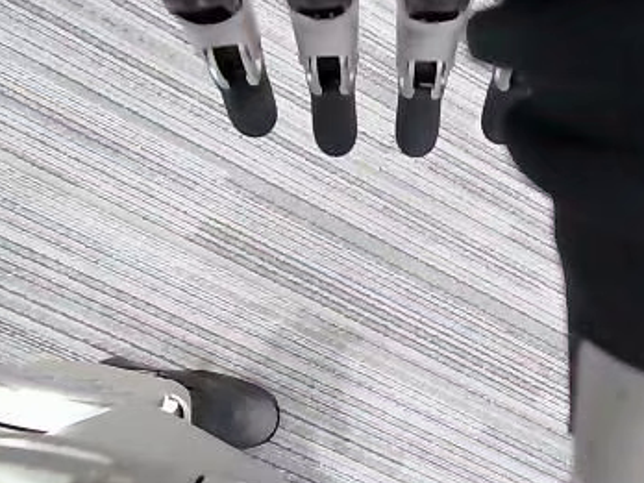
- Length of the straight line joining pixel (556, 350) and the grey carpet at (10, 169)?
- approximately 0.588 m
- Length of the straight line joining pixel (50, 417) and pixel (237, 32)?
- approximately 0.165 m
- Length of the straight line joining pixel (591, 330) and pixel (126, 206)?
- approximately 0.558 m
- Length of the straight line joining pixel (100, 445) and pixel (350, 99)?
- approximately 0.122 m
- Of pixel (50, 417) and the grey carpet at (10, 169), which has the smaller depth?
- pixel (50, 417)
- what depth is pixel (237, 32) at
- approximately 0.149 m
